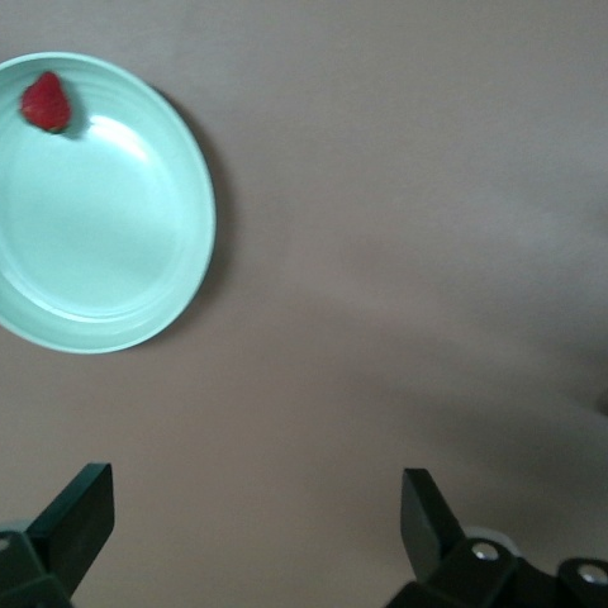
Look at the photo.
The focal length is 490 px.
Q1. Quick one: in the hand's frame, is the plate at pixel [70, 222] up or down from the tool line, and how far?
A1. It's 4.3 inches up in the gripper's frame.

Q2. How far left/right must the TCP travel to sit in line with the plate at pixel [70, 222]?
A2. Should be 5.8 inches to the left.

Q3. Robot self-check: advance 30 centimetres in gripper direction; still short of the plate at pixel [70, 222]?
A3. No.

